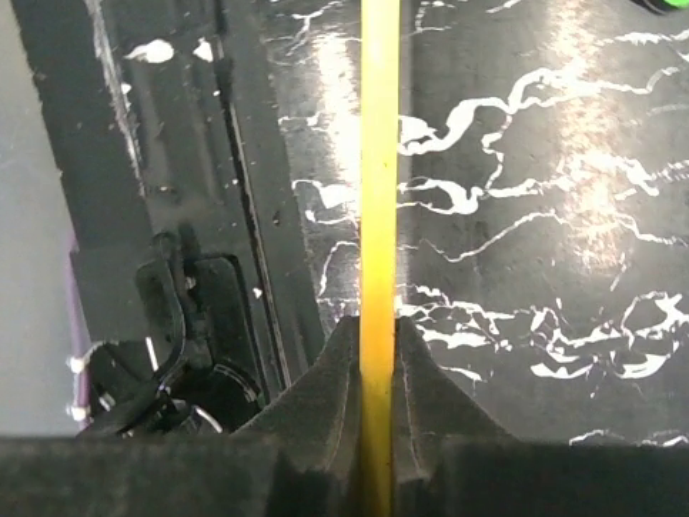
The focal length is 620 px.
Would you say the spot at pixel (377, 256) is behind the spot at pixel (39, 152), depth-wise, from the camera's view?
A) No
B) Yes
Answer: A
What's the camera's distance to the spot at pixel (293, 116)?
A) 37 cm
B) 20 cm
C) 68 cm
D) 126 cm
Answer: A
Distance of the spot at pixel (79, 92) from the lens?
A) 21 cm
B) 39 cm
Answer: B
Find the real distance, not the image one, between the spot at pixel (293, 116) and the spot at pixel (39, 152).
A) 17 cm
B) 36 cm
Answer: A
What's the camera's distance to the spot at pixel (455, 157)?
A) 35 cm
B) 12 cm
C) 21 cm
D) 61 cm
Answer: A
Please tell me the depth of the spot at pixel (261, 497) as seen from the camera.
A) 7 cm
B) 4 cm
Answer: B
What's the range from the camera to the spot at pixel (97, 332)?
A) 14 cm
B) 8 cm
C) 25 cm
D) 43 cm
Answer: D
